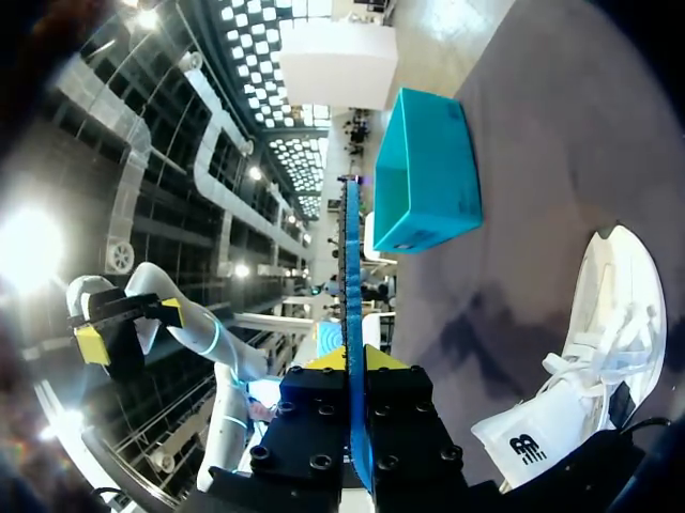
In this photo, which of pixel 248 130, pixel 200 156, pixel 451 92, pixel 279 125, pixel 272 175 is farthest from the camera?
pixel 272 175

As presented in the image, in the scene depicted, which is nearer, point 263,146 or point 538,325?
point 538,325

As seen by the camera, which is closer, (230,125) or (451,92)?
(451,92)

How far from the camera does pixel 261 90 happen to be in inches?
174.03

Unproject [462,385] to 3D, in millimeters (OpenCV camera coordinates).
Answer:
(202, 235, 351)

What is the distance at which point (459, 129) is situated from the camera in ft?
1.177

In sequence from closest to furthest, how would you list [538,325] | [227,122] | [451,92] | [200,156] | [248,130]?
1. [538,325]
2. [451,92]
3. [200,156]
4. [227,122]
5. [248,130]

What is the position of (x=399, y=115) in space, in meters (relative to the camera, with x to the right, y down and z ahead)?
(0.102, -0.352, 0.451)

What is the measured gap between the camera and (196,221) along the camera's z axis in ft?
13.910

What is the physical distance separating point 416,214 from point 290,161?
7516mm

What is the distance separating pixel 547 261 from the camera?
19.8cm

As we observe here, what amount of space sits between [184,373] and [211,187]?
4577 millimetres

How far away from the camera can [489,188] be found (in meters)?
0.317

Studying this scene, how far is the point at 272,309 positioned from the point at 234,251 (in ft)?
7.362

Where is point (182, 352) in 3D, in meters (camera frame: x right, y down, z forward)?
(-4.033, 2.070, 3.727)

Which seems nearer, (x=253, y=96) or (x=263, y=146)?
(x=253, y=96)

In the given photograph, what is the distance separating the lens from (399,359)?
789 millimetres

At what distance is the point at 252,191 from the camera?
6176 millimetres

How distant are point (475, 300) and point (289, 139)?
7624 mm

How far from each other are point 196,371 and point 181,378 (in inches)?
24.60

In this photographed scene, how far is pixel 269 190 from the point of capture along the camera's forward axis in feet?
22.234

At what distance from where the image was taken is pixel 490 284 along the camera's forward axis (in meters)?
0.317

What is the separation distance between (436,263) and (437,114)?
0.352m
